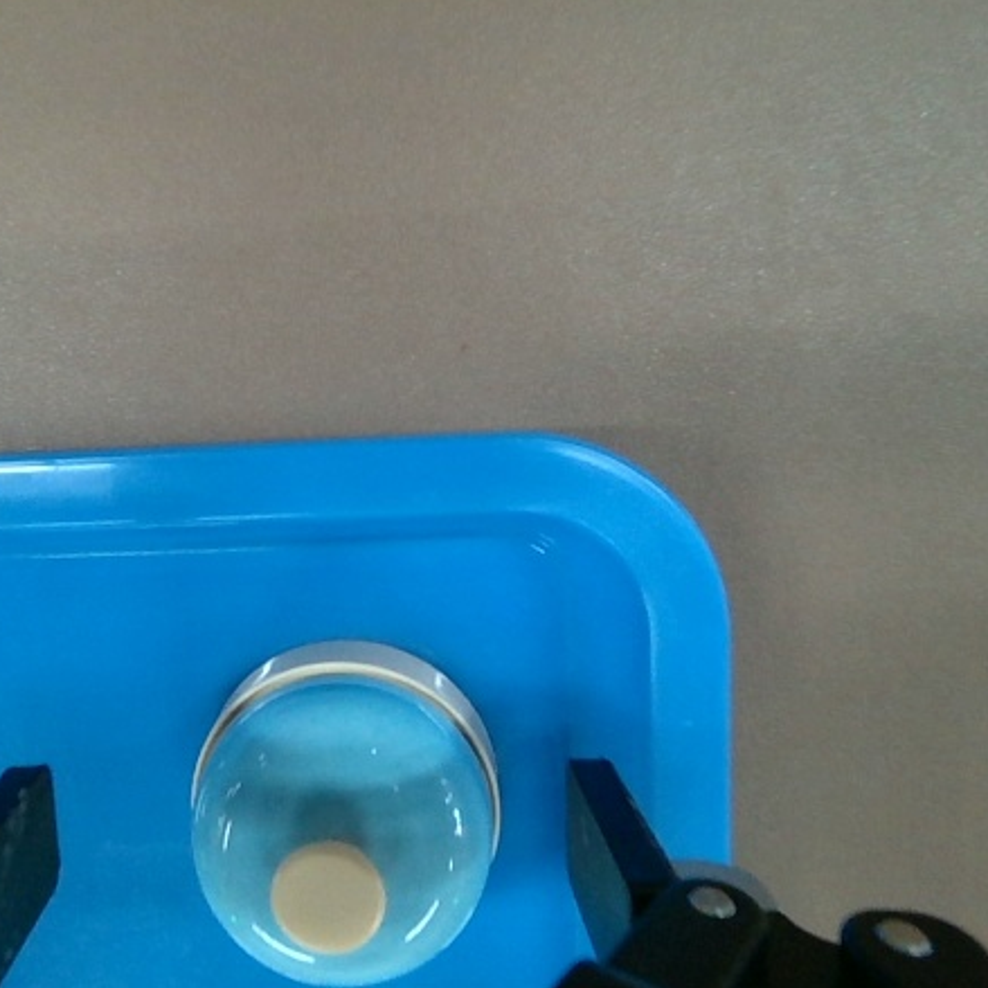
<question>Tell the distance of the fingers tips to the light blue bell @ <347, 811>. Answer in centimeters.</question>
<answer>Roughly 1.3 centimeters</answer>
